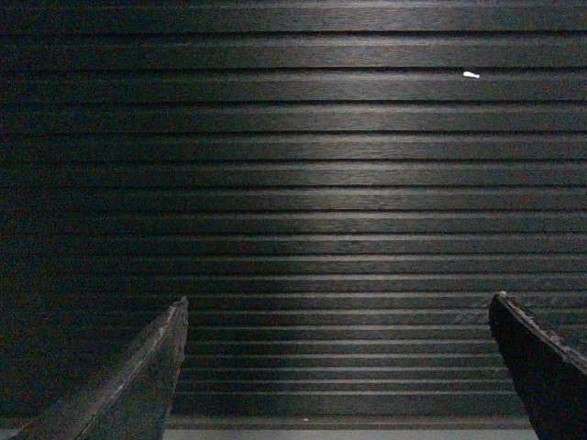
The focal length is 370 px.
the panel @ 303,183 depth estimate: 299 millimeters
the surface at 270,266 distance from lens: 344 millimeters
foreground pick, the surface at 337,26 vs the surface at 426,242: the surface at 337,26
